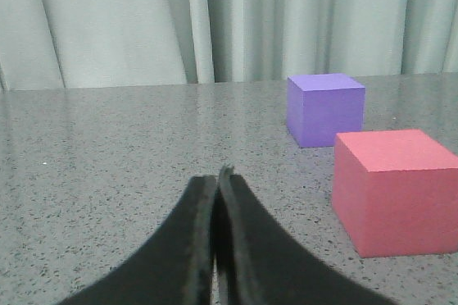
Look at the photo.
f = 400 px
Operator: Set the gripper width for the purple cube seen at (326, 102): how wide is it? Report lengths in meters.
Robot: Around 0.080 meters across.
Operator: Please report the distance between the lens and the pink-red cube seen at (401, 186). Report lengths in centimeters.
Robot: Approximately 23.1 centimeters.
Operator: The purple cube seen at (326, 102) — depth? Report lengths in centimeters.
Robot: It's roughly 38.5 centimeters from the lens.
